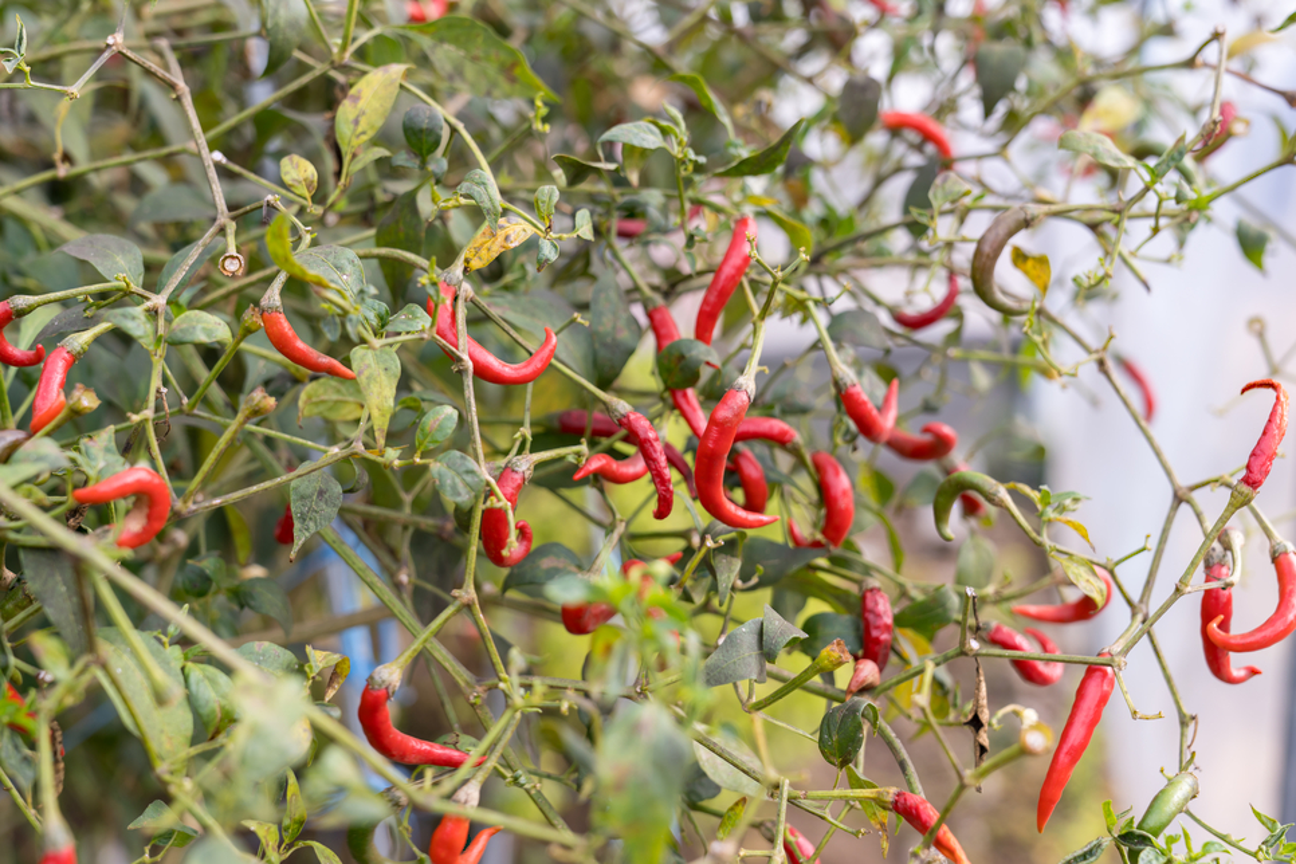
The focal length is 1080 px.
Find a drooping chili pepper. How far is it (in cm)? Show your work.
Position in the image: (1075, 737)
Edges: (1037, 827), (1106, 655)
Size in the image = sqrt((1106 - 1037)^2 + (827 - 655)^2) = 185 px
Actual size ≈ 5.2 cm
Depth = focal length * actual size / size in the image = 1080 * 5.2 / 185 = 30.4 cm
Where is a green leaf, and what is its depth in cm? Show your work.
Position in the image: (478, 61)
Edges: (405, 26), (556, 101)
Size in the image = sqrt((556 - 405)^2 + (101 - 26)^2) = 169 px
Actual size ≈ 5.9 cm
Depth = focal length * actual size / size in the image = 1080 * 5.9 / 169 = 37.7 cm
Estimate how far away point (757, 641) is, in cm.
29.1
